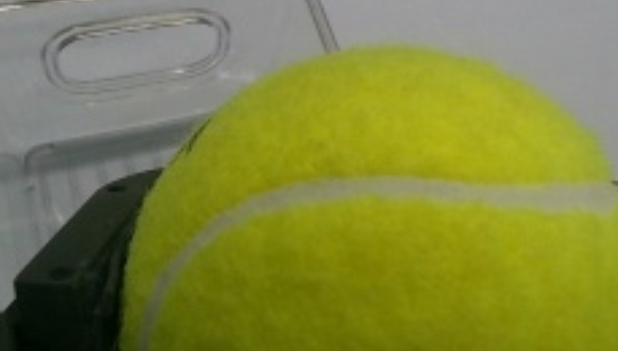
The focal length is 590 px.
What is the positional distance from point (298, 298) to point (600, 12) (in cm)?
30.9

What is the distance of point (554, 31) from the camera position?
292mm

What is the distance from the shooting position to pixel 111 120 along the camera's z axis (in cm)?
23.0

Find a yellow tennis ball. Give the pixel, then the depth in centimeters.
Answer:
(398, 290), 4.7 centimeters

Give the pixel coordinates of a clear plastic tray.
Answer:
(1,122)

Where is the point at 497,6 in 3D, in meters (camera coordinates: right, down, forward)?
(0.093, -0.083, 0.292)

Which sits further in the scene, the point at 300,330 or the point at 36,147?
the point at 36,147

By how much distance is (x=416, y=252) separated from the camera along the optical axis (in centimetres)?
4.8

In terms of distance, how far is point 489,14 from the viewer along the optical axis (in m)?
0.289

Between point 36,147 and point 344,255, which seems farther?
point 36,147

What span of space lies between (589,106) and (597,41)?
0.132ft

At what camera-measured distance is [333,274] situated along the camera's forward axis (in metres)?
0.048

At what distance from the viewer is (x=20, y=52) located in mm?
173

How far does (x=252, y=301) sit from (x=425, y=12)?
0.842 feet

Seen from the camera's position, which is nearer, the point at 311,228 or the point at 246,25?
the point at 311,228

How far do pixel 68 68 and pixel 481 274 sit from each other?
0.173 m

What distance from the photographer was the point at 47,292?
0.219 feet

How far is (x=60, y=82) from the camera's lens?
0.194 meters

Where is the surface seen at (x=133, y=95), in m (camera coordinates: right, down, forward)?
(-0.070, -0.031, 0.233)
